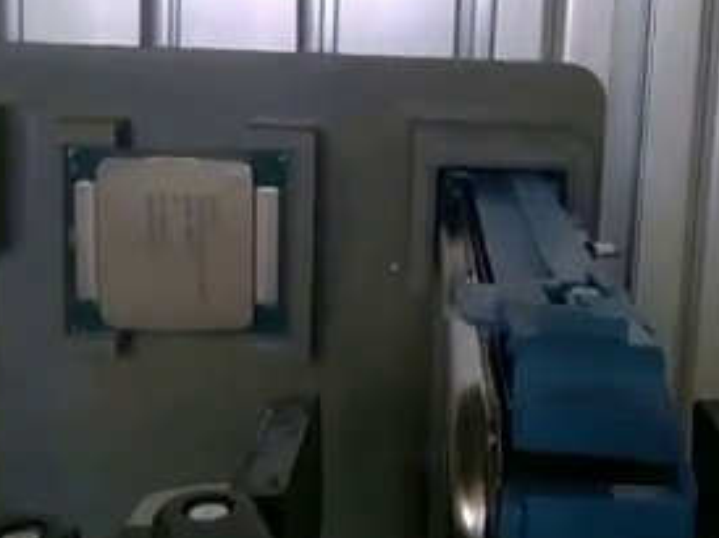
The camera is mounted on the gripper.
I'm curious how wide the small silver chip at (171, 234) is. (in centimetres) 4 centimetres
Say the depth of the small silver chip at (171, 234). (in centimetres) 24 centimetres
